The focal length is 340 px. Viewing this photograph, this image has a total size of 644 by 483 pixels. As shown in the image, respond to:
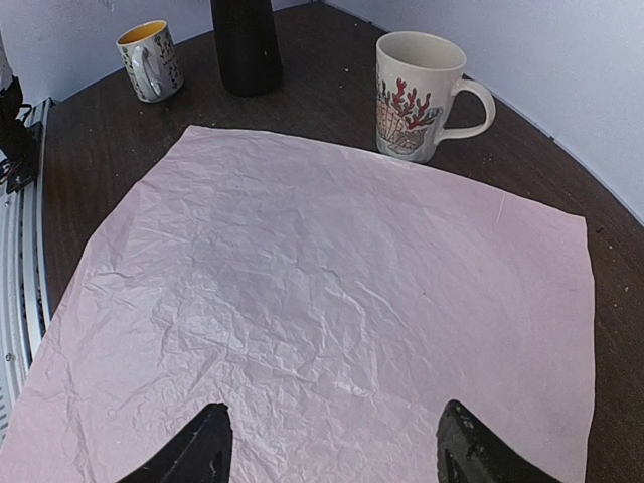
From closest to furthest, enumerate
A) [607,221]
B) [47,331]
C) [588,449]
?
1. [588,449]
2. [47,331]
3. [607,221]

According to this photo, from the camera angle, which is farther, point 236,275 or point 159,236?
point 159,236

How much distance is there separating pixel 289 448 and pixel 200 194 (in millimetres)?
279

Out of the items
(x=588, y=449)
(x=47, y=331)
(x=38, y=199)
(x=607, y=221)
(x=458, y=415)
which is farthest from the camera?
(x=38, y=199)

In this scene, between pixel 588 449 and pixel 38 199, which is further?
pixel 38 199

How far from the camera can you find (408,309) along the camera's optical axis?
0.297 m

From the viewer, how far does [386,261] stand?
324 millimetres

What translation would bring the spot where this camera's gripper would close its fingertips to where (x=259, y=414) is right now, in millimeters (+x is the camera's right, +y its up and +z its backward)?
(-57, -87, -156)

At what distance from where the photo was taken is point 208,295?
0.303 metres

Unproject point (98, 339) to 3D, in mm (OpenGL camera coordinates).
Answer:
(-225, -99, -274)

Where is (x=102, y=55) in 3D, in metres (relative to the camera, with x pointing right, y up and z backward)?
(-0.507, 0.412, -0.576)

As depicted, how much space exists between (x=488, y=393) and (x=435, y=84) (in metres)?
0.285

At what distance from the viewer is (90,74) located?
59.0cm

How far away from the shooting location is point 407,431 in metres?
0.238

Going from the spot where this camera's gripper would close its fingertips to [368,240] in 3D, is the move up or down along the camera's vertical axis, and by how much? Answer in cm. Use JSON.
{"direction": "up", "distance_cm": 5.3}

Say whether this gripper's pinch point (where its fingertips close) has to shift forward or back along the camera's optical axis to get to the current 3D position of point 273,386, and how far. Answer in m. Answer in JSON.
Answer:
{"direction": "forward", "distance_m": 0.169}

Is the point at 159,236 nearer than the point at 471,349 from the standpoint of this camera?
No

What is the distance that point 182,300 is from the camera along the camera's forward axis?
29.9 centimetres

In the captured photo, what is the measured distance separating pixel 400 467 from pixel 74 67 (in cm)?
90.6

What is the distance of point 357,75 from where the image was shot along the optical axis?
51.0cm

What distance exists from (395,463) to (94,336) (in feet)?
0.983

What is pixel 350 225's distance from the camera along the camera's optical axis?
1.137 ft

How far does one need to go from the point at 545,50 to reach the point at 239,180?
480 mm

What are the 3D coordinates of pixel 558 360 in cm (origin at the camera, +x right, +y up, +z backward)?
(22.1, -11.6, -26.0)

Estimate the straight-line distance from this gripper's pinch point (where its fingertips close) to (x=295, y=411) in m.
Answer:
0.181

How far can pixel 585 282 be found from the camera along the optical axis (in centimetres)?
30.4

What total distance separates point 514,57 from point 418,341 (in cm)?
47.1
